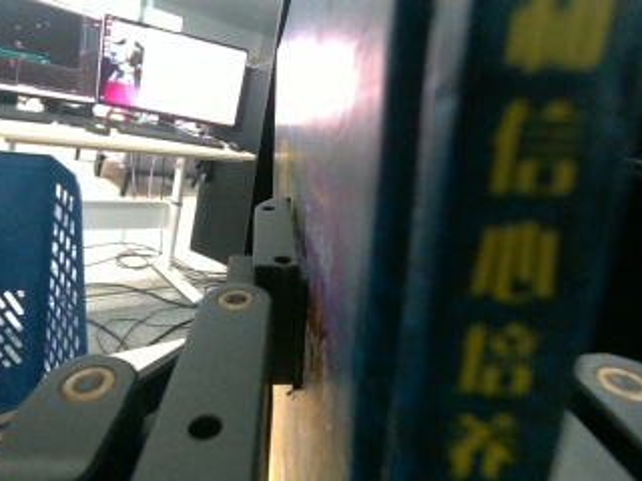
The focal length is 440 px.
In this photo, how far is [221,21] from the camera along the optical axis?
262.1cm

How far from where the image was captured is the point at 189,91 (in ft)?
6.001

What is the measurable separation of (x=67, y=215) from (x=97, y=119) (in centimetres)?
149.4

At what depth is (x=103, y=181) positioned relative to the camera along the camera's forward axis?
3.260 m

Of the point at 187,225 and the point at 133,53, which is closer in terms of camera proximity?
the point at 133,53

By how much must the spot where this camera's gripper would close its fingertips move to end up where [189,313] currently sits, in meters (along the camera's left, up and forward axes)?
(0.573, -0.313, 1.732)

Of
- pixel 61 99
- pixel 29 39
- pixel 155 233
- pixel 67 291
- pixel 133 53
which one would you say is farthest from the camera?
pixel 155 233

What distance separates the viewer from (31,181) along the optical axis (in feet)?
1.177

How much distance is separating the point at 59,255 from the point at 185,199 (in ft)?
6.769

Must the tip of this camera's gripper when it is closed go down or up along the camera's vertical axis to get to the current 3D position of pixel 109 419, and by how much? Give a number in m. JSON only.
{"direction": "down", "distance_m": 0.017}

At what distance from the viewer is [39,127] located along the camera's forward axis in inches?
52.39

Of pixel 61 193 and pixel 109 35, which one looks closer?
pixel 61 193

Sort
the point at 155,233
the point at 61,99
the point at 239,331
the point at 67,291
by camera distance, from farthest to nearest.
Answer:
the point at 155,233 > the point at 61,99 > the point at 67,291 > the point at 239,331

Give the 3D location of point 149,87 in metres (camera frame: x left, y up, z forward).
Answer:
(0.726, 0.649, 1.770)

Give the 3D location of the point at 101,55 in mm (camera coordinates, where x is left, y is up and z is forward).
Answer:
(863, 730, 1622)

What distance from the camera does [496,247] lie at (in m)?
0.045

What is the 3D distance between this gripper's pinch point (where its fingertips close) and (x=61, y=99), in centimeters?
181.7

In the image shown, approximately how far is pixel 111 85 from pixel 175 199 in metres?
0.576

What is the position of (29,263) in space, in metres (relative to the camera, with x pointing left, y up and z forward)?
(0.273, -0.022, 0.381)

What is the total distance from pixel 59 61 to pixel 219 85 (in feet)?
2.068

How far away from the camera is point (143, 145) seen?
1490mm

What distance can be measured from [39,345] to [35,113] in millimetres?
1386

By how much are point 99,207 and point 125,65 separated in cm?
60.3

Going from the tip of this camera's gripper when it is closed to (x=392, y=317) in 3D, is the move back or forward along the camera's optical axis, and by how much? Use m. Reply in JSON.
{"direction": "back", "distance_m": 0.063}

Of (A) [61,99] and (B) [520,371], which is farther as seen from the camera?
(A) [61,99]

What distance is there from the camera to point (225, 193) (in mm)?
1998

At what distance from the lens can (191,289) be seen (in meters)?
2.017
